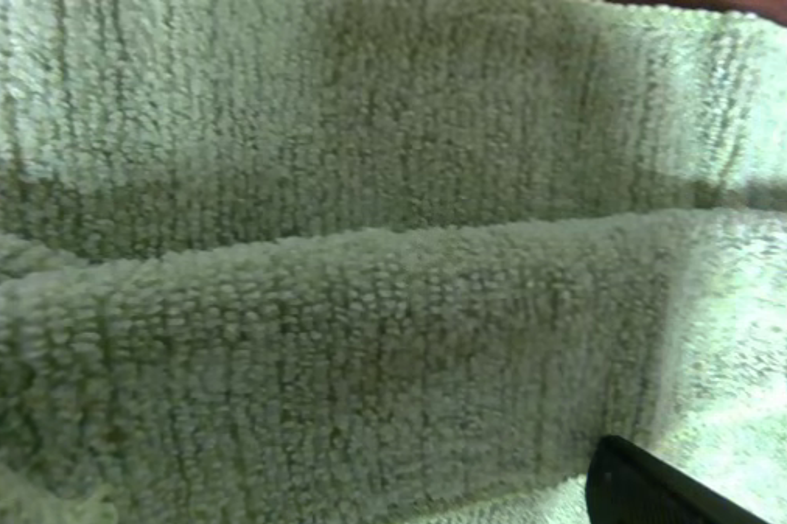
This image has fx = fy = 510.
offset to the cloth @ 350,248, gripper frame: 0.1 in to the left, 1.7 in up, 0.0 in forward
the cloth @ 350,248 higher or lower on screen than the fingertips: higher
